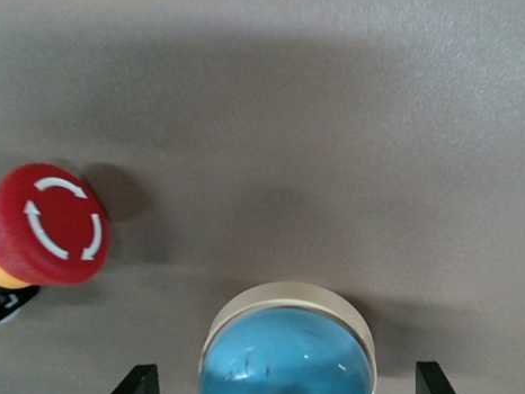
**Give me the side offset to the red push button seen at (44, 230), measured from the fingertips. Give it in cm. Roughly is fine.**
It comes to 7 centimetres to the left.

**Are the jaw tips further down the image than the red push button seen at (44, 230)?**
Yes.

